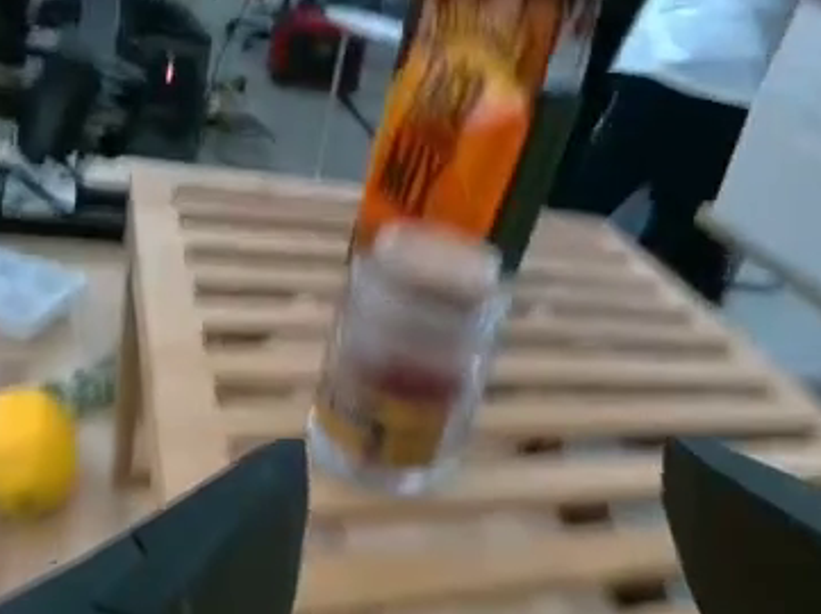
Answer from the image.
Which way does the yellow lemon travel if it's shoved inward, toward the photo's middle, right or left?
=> Right
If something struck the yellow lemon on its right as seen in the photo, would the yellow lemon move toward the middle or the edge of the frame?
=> The edge
